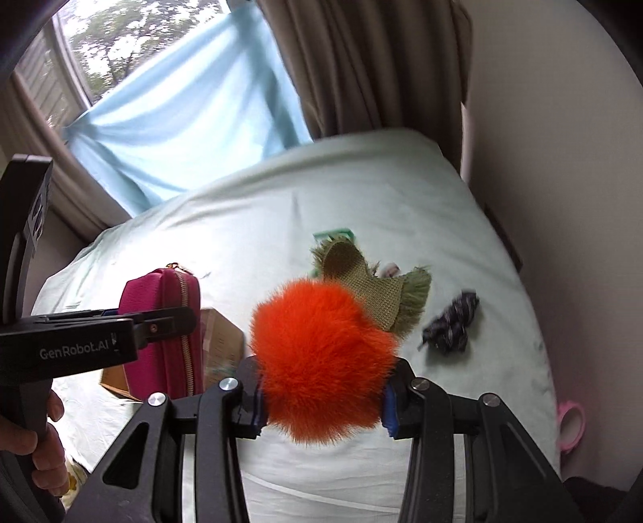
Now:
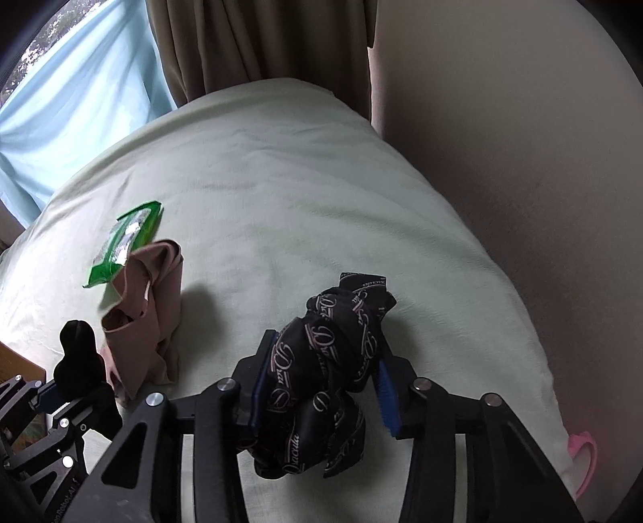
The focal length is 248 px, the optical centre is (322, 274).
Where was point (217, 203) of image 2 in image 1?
[395, 240]
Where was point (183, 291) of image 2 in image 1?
hidden
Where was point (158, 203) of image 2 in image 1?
[351, 232]
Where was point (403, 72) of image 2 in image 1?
[488, 135]
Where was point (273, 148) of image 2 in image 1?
[417, 205]
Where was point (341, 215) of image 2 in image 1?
[460, 259]
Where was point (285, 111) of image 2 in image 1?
[414, 169]
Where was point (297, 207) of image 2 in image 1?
[440, 251]
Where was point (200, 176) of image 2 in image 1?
[373, 216]
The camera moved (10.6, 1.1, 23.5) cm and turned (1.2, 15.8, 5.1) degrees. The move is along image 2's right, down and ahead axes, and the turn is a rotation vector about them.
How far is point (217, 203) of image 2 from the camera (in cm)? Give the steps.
Same point in image 1: (395, 240)
Lens distortion: too large to triangulate
Estimated depth ≈ 22.1 cm
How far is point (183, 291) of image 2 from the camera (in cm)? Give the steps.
Same point in image 1: hidden, so can't triangulate
Estimated depth ≈ 16.7 cm
